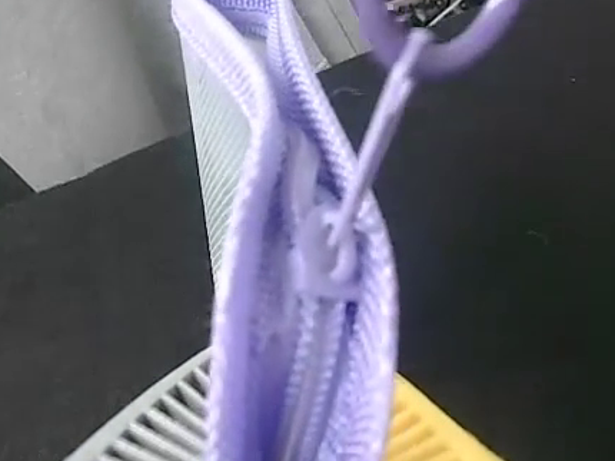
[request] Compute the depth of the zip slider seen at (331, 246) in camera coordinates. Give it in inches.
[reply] 3.6 in
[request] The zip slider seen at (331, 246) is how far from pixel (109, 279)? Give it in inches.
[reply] 11.9 in
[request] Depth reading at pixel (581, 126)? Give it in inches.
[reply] 12.8 in
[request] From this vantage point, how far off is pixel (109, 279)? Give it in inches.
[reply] 14.6 in
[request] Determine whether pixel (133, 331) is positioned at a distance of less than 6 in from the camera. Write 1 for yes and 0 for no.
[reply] 0
